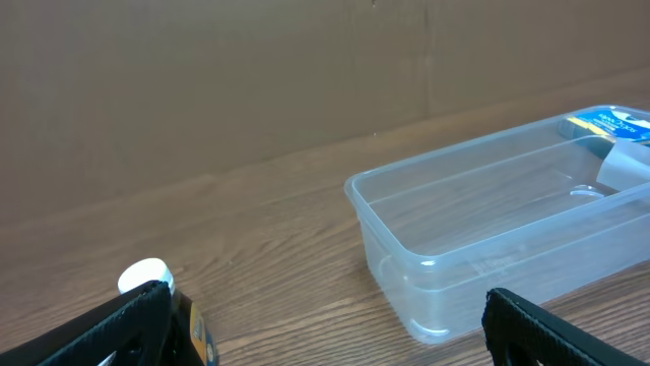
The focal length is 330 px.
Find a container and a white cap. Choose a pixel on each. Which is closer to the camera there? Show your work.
Container: pixel (489, 214), depth ≈ 37.0 cm
White cap: pixel (149, 269), depth ≈ 21.2 cm
Compare the depths: 21.2 < 37.0
Closer: white cap
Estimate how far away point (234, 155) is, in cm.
59.7
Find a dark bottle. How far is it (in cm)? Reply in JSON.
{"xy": [188, 350], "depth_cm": 22.7}
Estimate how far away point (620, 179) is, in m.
0.36
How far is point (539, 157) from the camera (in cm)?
35.9
